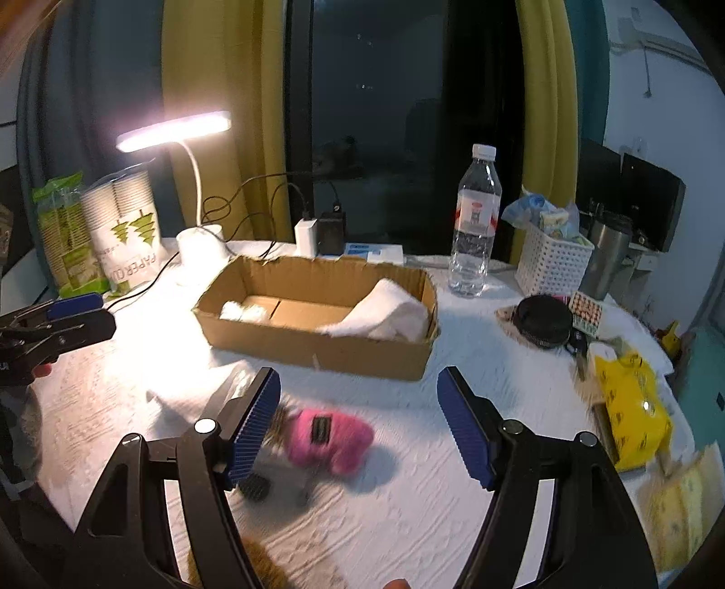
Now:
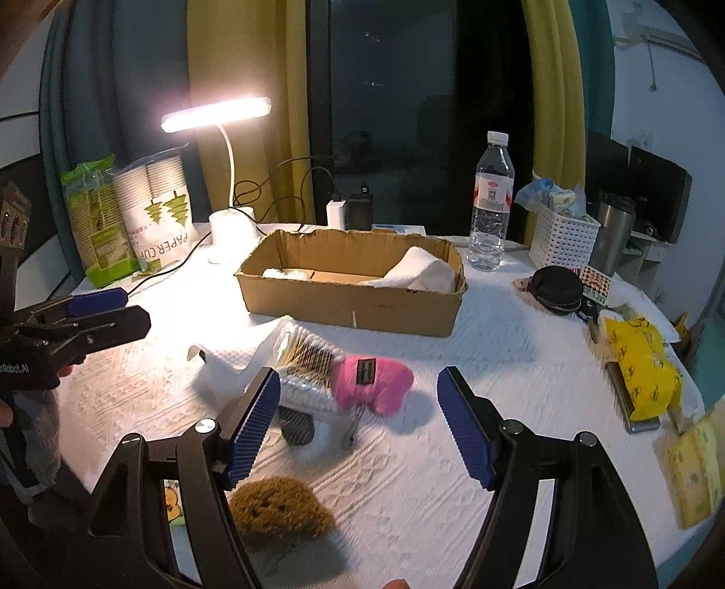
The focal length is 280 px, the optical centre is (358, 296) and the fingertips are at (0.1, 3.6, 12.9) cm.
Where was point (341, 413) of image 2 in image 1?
[295, 470]
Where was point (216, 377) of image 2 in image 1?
[172, 425]
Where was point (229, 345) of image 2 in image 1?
[183, 393]
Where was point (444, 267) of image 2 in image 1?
[416, 307]
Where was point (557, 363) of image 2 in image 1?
[538, 408]
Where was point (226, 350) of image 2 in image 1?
[180, 399]
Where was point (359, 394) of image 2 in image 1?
[314, 453]
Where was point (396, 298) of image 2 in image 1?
[358, 346]
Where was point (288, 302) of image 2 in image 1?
[247, 341]
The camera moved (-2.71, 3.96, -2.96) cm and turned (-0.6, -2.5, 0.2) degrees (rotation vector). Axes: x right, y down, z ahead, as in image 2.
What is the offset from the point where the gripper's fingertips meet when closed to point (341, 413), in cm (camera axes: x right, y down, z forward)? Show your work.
In image 1: (295, 470)
Lens distortion: too large to triangulate
Estimated depth ≈ 21.9 cm
Right of the camera ≈ -1.4 cm
Down from the camera ≈ 9.8 cm
Offset = (right, down, depth) − fingertips = (-1.4, 9.8, 21.9) − (0.1, 3.6, 12.9) = (-1.5, 6.2, 9.0) cm
Between the fingers? no
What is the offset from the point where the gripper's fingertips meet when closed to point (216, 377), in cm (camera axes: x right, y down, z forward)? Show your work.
In image 1: (172, 425)
Lens distortion: too large to triangulate
Estimated depth ≈ 23.2 cm
Right of the camera ≈ -13.4 cm
Down from the camera ≈ 7.7 cm
Offset = (right, down, depth) − fingertips = (-13.4, 7.7, 23.2) − (0.1, 3.6, 12.9) = (-13.5, 4.1, 10.3) cm
Between the fingers? no
